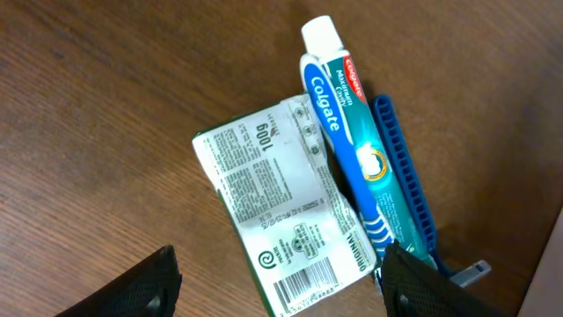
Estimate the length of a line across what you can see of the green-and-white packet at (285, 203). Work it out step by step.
Actual size ~ 8.3 cm
Opposite edges: (248, 115), (325, 297)
Apparent size = sqrt((325 - 248)**2 + (297 - 115)**2) = 198 px
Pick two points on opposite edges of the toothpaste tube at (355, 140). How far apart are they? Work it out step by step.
Actual size ~ 11.3 cm
Opposite edges: (308, 22), (393, 233)
Apparent size = sqrt((393 - 308)**2 + (233 - 22)**2) = 227 px
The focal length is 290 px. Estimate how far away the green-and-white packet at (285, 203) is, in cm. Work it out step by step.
Distance from the camera = focal length * actual size / apparent size = 290 * 8.3 / 198 = 12.2 cm
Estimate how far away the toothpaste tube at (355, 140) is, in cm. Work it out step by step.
Distance from the camera = focal length * actual size / apparent size = 290 * 11.3 / 227 = 14.4 cm
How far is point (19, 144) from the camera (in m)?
0.125
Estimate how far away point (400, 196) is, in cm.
14.7
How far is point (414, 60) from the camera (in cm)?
17.6
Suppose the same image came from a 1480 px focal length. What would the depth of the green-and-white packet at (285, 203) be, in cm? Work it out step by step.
Distance from the camera = focal length * actual size / apparent size = 1480 * 8.3 / 198 = 62.0 cm
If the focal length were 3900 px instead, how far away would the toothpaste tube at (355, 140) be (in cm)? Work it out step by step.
Distance from the camera = focal length * actual size / apparent size = 3900 * 11.3 / 227 = 194.1 cm
